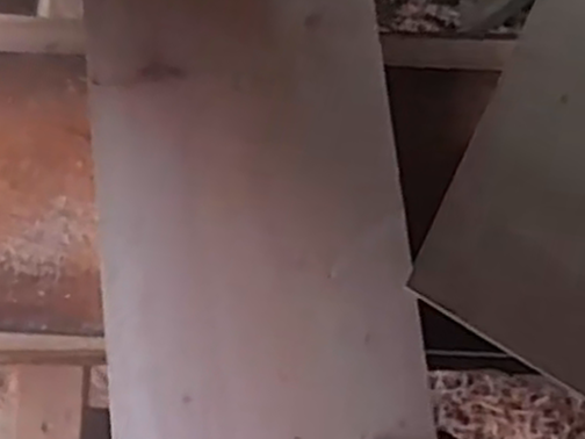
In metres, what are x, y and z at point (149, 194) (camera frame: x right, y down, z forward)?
(-0.093, -0.016, 0.564)

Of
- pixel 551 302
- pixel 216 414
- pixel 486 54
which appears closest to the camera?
pixel 216 414

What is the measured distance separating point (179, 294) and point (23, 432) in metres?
0.173

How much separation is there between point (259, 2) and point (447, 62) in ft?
0.483

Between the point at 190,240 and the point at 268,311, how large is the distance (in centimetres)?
6.7

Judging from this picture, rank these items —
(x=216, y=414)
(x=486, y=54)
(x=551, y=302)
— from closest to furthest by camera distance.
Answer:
(x=216, y=414) < (x=551, y=302) < (x=486, y=54)

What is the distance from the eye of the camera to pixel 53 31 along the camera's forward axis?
2.232 ft

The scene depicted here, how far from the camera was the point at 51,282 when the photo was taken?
572 mm

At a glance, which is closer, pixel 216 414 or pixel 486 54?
pixel 216 414

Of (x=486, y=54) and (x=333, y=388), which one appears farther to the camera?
(x=486, y=54)

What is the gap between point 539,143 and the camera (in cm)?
62.9

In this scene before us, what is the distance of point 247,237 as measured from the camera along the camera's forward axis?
571mm

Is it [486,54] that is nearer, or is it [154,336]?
[154,336]

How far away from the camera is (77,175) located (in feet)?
1.951

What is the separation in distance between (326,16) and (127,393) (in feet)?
0.937

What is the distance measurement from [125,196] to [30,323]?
10.5 centimetres

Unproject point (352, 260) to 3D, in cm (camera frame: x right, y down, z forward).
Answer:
(3.7, 2.7, 57.5)

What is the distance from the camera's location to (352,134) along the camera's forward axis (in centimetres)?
59.2

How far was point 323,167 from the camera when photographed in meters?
0.585

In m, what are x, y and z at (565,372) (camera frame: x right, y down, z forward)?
(0.174, 0.099, 0.590)

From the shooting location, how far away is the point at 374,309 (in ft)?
1.865

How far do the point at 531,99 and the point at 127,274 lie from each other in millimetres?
298

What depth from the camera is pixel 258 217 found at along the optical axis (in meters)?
0.575
